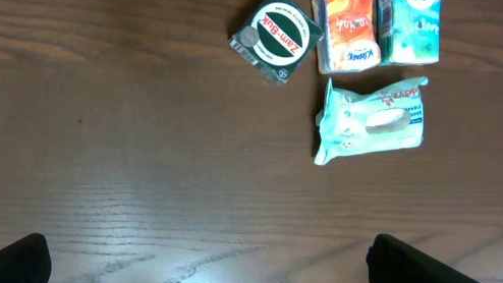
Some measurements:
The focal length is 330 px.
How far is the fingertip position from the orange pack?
~0.283m
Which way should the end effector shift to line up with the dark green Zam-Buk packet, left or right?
right
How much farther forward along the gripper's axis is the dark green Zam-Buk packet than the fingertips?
~0.237m
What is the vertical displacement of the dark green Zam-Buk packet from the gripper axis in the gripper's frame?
0.024m up
